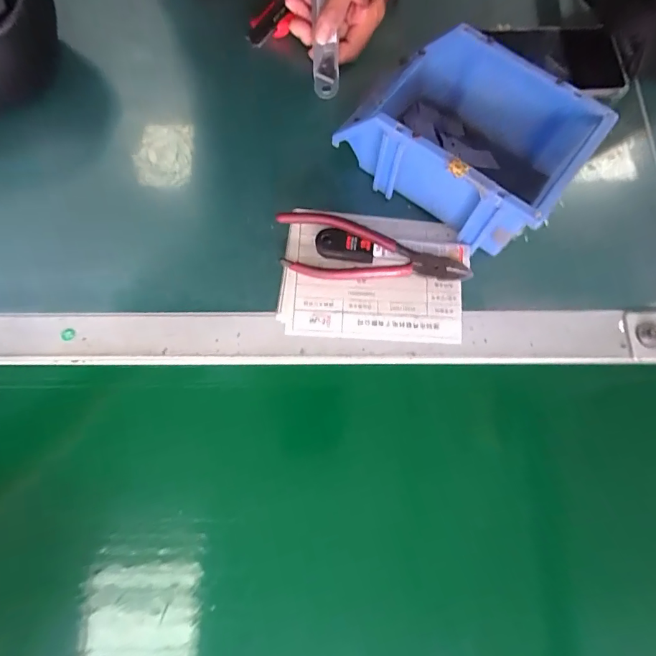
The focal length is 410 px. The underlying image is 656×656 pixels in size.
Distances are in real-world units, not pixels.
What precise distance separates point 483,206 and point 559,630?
59.4cm

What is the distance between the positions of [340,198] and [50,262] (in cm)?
33.9

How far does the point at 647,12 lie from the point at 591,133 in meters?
0.19

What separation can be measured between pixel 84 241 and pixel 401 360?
404mm

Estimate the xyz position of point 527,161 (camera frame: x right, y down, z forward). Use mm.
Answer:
(180, -150, 370)

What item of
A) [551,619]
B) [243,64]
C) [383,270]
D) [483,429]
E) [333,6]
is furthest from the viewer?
[483,429]

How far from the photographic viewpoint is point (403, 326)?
0.34 m

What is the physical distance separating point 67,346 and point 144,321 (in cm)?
6.3

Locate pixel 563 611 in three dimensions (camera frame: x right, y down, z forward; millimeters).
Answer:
(320, 385, 559)

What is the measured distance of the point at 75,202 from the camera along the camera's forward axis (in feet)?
1.59

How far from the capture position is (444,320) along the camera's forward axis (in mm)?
339

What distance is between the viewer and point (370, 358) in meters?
0.33

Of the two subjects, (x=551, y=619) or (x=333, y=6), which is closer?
(x=333, y=6)

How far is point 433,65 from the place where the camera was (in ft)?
1.18

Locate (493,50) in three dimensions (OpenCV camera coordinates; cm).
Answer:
(13.0, -21.9, 32.4)

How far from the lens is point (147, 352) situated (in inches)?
13.05

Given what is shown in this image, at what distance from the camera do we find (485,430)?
2.256 ft

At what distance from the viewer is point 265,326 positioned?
337 mm

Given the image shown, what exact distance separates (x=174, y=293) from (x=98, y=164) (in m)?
0.18

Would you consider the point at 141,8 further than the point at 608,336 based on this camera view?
Yes

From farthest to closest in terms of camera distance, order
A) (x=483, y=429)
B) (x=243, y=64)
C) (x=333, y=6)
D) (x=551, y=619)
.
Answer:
(x=483, y=429)
(x=551, y=619)
(x=243, y=64)
(x=333, y=6)

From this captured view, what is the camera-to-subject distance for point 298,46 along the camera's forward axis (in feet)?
1.34
